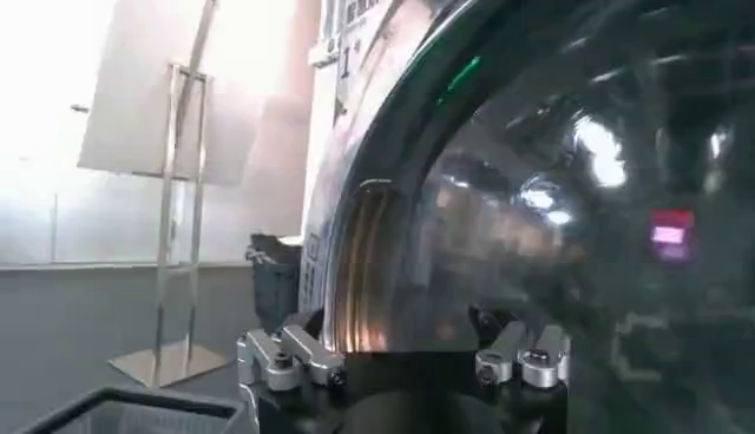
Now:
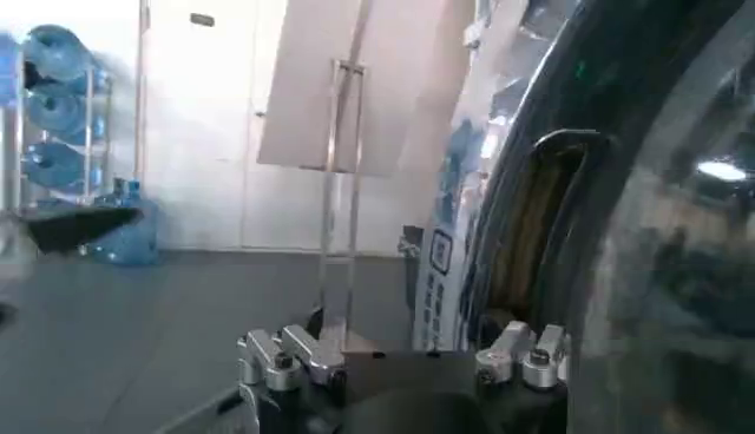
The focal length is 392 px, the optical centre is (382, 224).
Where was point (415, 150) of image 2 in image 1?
[264, 158]
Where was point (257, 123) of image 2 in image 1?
[75, 118]
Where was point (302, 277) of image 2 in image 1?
[136, 293]
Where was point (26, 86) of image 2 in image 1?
out of view
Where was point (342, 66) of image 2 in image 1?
[182, 72]
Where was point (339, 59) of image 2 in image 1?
[178, 64]
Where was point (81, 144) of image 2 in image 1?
out of view
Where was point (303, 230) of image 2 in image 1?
[135, 242]
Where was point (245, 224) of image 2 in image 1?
[58, 236]
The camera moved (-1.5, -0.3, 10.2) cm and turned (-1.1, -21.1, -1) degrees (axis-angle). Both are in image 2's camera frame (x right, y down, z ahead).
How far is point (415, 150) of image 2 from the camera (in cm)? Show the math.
Same point in image 1: (264, 158)
Lens distortion: small
With the camera's turn undone = (264, 158) rotated by (1.1, 21.1, 1) degrees = (413, 152)
Parallax in x = 413 - 415 = -2 px, too small to triangulate
Estimated depth ~ 328.2 cm
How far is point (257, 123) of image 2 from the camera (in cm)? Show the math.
Same point in image 1: (75, 118)
Lens distortion: small
With the camera's turn undone = (75, 118) rotated by (1.1, 21.1, 1) degrees = (263, 126)
Parallax in x = 263 - 257 = 6 px, too small to triangulate
Estimated depth ~ 296.2 cm
